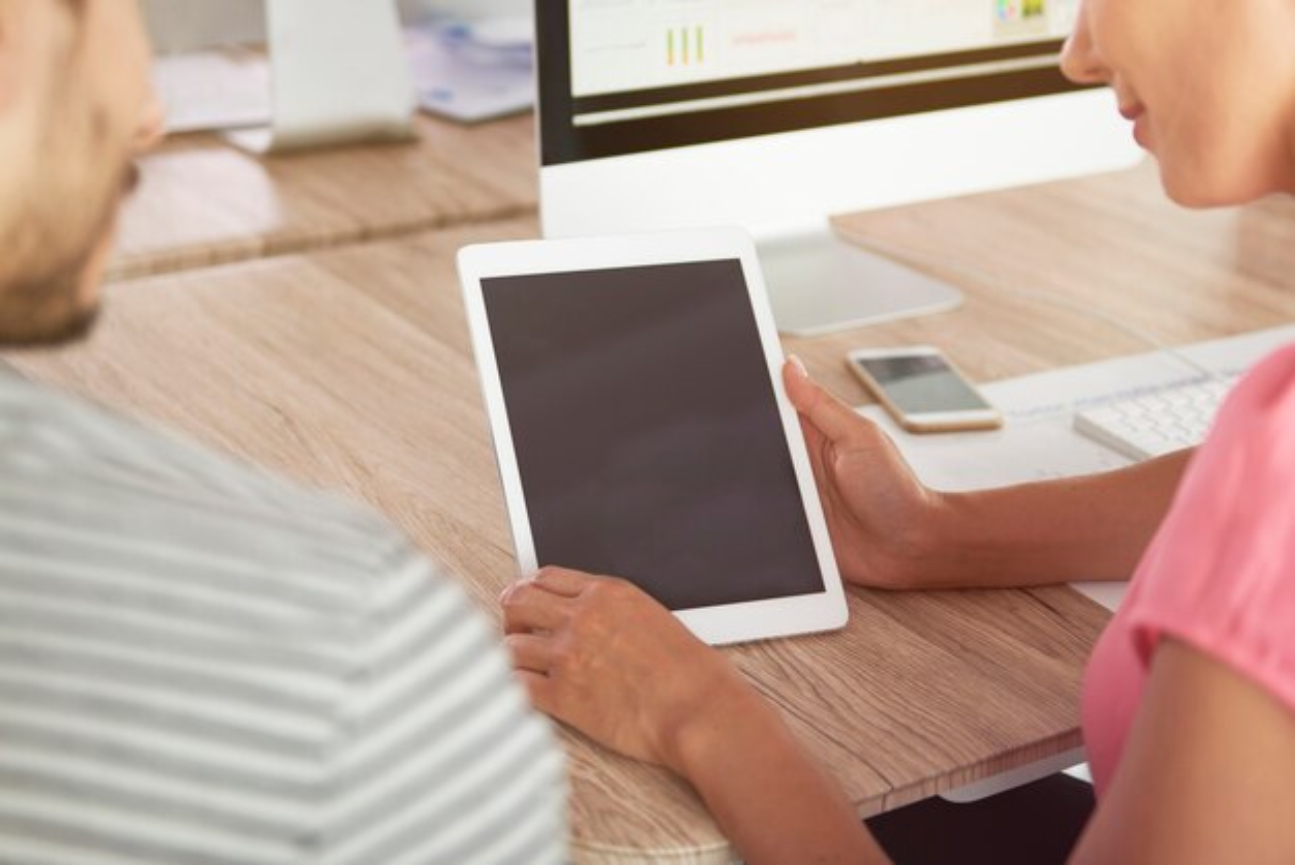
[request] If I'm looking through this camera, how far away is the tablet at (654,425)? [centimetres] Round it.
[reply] Estimated at 173cm.
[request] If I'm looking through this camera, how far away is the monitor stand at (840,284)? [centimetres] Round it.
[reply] Estimated at 215cm.
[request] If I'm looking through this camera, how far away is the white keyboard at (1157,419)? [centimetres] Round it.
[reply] Estimated at 193cm.
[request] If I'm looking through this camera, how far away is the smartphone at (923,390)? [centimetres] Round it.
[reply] Estimated at 195cm.
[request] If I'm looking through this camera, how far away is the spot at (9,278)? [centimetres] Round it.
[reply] Estimated at 139cm.
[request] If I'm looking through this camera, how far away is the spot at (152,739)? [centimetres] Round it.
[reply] Estimated at 125cm.
